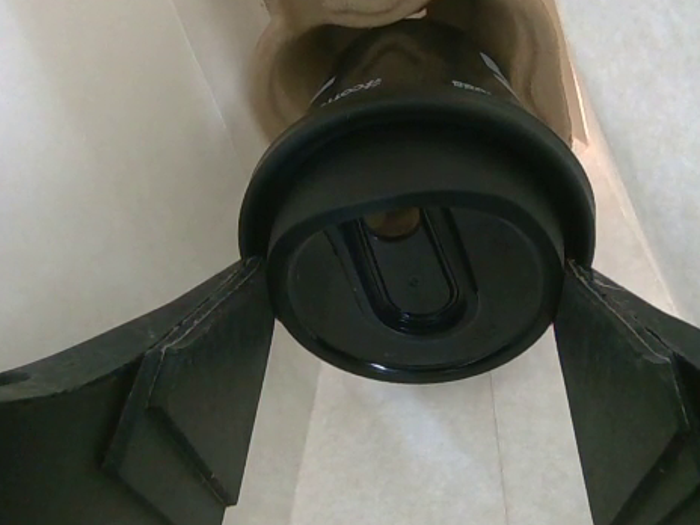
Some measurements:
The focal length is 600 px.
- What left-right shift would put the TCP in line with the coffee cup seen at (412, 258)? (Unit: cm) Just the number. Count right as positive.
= 0.2
